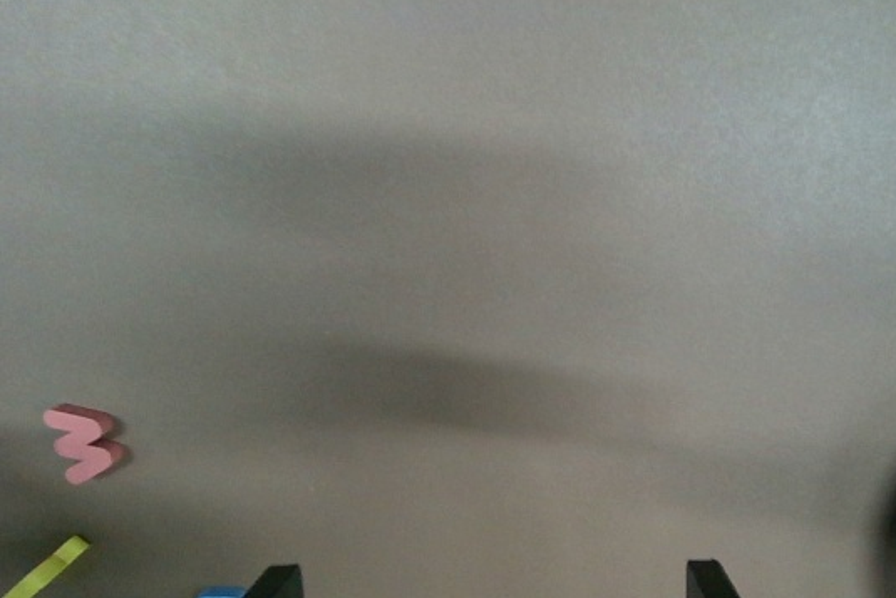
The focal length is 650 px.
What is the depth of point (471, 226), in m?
0.25
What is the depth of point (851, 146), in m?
0.24
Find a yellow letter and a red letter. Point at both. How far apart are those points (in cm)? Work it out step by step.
Yellow letter: pixel (46, 570), depth ≈ 29.1 cm
Red letter: pixel (84, 444), depth ≈ 28.0 cm
Difference in the image plane ≈ 6.4 cm
Depth difference = 29.1 - 28.0 = 1.1 cm
Distance = √(difference in the image plane² + depth difference²) = √(6.4² + 1.1²) = 6.5 cm
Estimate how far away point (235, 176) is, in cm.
25.3
